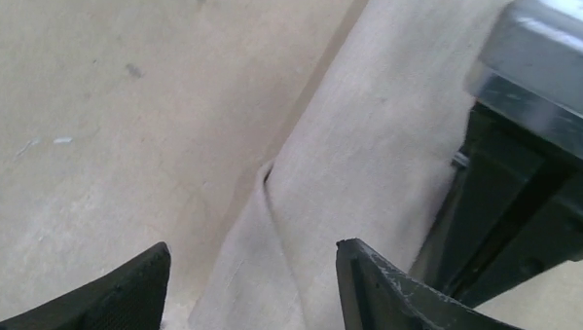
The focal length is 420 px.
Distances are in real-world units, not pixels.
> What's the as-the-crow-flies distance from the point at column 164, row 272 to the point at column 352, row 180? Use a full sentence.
As the crow flies, the point at column 164, row 272 to the point at column 352, row 180 is 13.2 cm.
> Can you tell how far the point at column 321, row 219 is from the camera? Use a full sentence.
The distance between the lens and the point at column 321, row 219 is 23.3 cm.
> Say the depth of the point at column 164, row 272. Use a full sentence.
In this image, the depth of the point at column 164, row 272 is roughly 13.2 cm.
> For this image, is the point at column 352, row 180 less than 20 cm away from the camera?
no
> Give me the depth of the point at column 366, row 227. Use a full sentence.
From where the picture was taken, the point at column 366, row 227 is about 23.5 cm away.
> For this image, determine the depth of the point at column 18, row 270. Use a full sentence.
The scene depth at the point at column 18, row 270 is 21.2 cm.
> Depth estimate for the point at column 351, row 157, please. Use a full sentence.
In this image, the depth of the point at column 351, row 157 is roughly 23.8 cm.
